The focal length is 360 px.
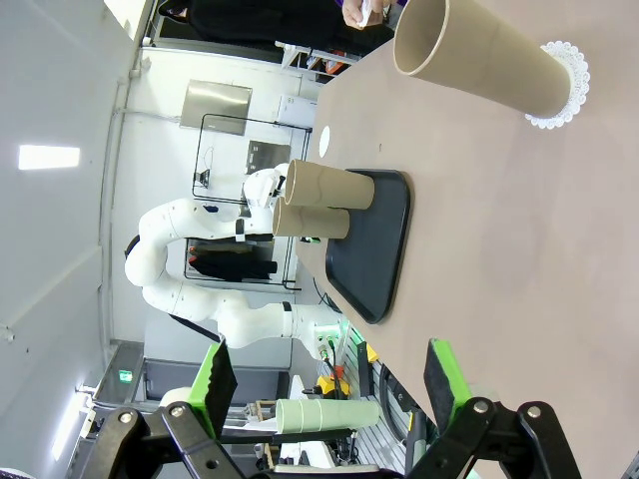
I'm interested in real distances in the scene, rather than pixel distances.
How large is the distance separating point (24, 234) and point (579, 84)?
2.95 metres

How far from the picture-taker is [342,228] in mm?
777

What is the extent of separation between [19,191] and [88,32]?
1518 mm

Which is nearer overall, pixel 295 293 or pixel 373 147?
pixel 373 147

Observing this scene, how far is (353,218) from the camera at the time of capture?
0.75m

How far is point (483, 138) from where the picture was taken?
1.270ft

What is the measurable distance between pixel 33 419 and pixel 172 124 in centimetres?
347.9

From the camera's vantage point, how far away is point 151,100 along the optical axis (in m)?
3.77

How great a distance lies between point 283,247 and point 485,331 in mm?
4175

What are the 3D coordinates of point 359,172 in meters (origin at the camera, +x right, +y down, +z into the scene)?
(0.072, -0.156, 0.725)

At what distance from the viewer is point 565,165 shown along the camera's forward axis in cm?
27.4

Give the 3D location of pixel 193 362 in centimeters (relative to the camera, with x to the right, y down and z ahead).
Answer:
(-174.6, 151.4, 444.1)

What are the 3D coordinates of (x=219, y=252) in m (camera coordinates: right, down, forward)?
(-1.282, 0.051, 4.278)

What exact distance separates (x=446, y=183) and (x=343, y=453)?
0.91 meters

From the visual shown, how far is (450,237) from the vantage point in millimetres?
442

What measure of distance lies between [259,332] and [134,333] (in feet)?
13.15

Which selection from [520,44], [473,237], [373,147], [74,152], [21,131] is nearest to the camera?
[520,44]

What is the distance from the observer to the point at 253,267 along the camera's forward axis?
4.42 metres

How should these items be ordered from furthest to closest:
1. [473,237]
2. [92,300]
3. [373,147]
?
[92,300]
[373,147]
[473,237]

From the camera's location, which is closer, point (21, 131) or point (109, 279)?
point (21, 131)

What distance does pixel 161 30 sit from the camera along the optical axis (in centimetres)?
370.4

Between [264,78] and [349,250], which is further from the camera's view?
[264,78]

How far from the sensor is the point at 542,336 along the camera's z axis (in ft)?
0.94
